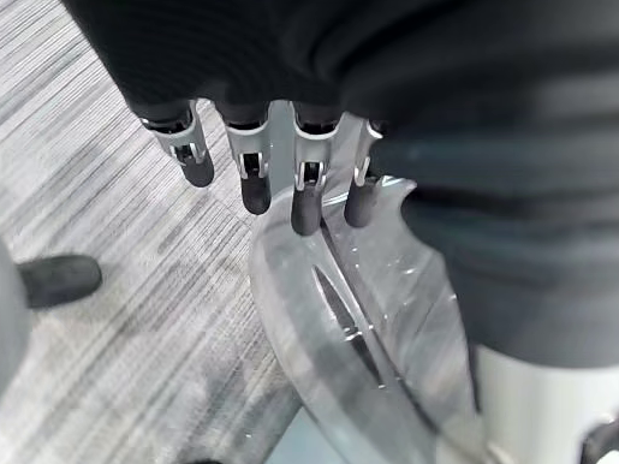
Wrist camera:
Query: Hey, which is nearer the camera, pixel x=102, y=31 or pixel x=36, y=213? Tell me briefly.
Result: Pixel x=102, y=31 is the nearer one.
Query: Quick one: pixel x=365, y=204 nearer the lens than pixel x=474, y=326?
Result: Nope.
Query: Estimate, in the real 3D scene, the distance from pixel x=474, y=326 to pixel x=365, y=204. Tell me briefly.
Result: Roughly 97 mm.
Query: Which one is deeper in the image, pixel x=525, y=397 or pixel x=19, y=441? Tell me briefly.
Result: Pixel x=19, y=441, by depth.
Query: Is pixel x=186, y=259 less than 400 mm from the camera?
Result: Nope.
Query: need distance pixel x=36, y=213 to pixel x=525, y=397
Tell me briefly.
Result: They're about 550 mm apart.
